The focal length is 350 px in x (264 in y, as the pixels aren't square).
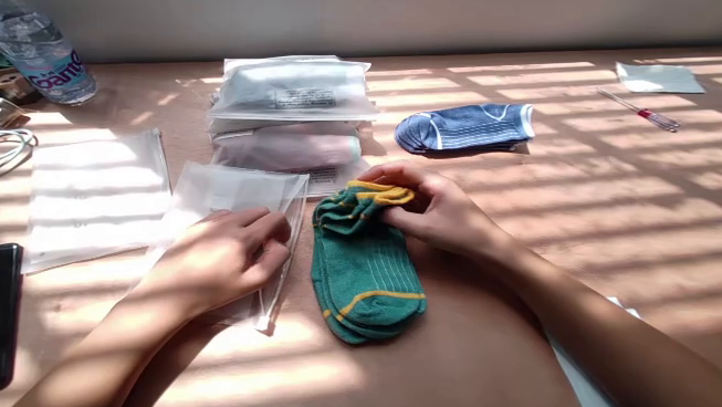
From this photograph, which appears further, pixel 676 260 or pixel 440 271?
pixel 676 260

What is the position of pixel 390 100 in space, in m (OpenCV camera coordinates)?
(0.042, -0.203, 0.500)

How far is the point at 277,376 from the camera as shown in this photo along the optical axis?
1.008 ft

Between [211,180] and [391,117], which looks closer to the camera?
[211,180]

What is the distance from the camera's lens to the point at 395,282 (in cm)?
33.7

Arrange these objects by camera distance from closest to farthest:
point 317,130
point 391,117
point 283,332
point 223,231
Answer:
point 223,231 → point 283,332 → point 317,130 → point 391,117

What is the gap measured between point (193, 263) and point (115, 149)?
9.63 inches

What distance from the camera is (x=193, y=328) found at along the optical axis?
1.037 feet

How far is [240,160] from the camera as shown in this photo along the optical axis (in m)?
0.375

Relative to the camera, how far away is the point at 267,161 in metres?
0.379

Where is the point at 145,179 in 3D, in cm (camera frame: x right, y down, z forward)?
(-24.8, -3.6, 37.0)

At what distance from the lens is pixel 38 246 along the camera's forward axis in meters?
0.315

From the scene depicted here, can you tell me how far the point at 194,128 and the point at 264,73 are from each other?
13.5 cm

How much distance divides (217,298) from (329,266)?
103mm

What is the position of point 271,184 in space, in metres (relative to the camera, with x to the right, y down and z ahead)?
(-0.099, -0.029, 0.371)

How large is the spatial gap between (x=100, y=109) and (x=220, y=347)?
413mm

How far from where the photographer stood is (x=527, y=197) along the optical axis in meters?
0.445

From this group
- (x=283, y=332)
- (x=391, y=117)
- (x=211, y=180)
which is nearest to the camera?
(x=283, y=332)

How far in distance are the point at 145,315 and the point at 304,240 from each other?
161 millimetres

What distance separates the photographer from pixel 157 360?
0.980 feet

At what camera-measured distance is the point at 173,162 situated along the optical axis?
0.389 m

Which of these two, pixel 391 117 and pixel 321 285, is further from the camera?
pixel 391 117

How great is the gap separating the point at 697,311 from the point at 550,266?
0.645ft
